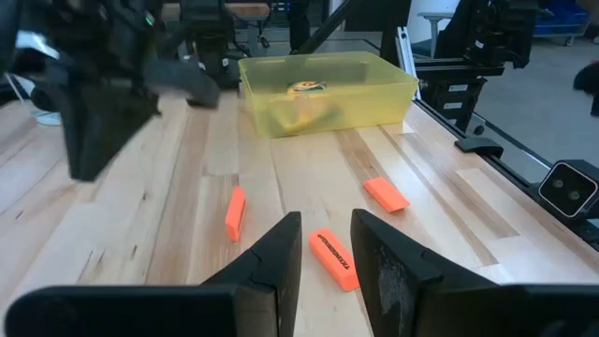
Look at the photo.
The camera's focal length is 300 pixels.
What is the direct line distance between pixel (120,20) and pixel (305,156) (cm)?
24.7

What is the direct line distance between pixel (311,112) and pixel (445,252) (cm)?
25.2

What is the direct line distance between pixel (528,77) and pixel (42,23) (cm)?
392.6

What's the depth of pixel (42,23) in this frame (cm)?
18.2

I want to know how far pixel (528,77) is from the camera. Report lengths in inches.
121.4

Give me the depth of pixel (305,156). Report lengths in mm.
404

